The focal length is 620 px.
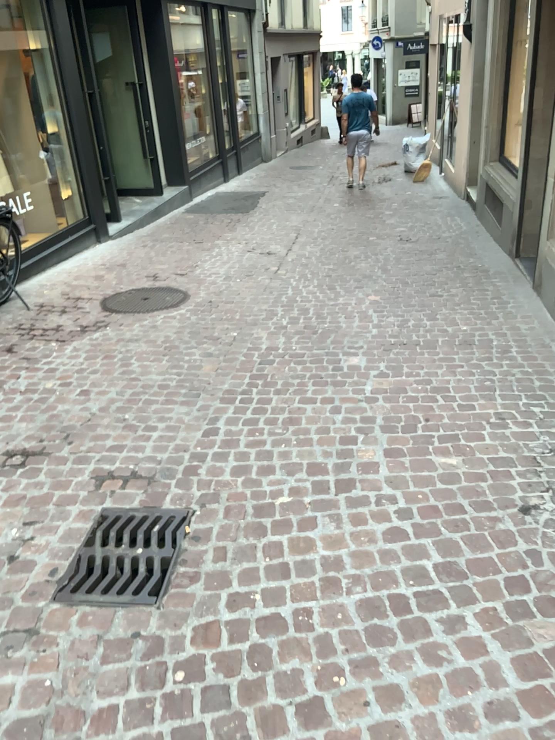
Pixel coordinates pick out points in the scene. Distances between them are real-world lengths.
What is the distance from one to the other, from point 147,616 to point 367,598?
2.38 ft

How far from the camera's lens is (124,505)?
8.57 feet

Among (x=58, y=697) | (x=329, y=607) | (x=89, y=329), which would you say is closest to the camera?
(x=58, y=697)

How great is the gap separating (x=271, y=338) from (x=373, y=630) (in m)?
2.62

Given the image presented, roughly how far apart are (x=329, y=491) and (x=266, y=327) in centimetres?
210

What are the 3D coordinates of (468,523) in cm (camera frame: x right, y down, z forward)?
(72, 60, 231)

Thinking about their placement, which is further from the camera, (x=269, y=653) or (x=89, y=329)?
(x=89, y=329)

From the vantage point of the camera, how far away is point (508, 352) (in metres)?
3.78

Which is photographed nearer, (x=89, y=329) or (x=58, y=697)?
(x=58, y=697)

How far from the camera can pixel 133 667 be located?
184 centimetres

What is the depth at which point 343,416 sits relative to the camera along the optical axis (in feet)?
10.4

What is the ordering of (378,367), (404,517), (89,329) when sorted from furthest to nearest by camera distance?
(89,329), (378,367), (404,517)

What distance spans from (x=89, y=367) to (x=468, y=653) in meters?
2.90

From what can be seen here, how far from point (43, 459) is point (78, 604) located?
103 centimetres

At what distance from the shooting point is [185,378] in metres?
3.74

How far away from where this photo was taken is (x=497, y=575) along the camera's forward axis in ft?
6.72

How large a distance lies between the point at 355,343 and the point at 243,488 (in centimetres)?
170

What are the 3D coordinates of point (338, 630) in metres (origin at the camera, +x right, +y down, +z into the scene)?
(0.19, 0.82, 1.90)

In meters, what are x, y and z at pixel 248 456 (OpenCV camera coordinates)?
(-0.13, 0.44, 2.89)

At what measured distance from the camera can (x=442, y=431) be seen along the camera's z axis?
295cm

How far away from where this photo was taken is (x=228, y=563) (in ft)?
7.37

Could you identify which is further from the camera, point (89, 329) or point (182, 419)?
point (89, 329)

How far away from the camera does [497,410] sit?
3.09m
